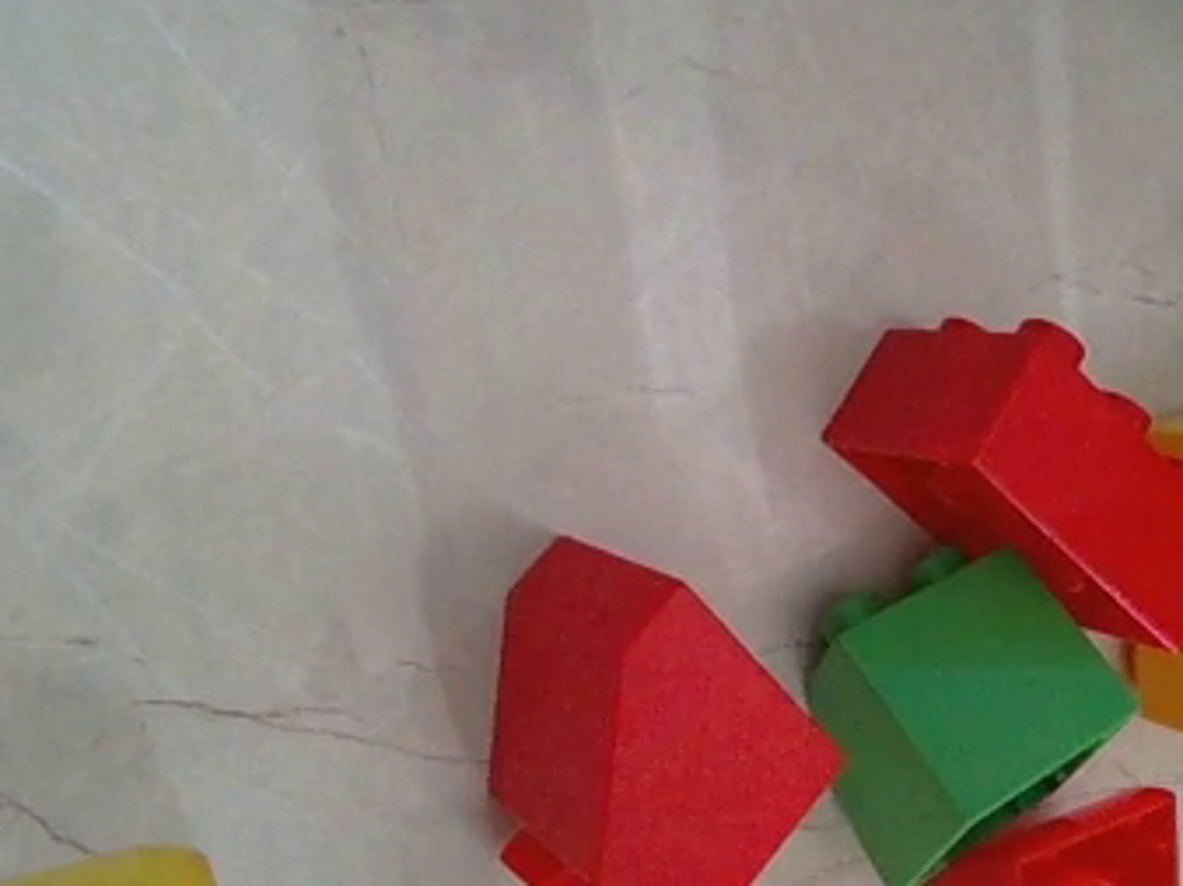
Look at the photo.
Suppose the picture is rotated 270 degrees counterclockwise. Is the green brick at (960,702) then in the bottom or top half?
(A) top
(B) bottom
B
If the image were mistakenly rotated a full 360 degrees, which side of centre would the green brick at (960,702) land on, right or left?
(A) right
(B) left
A
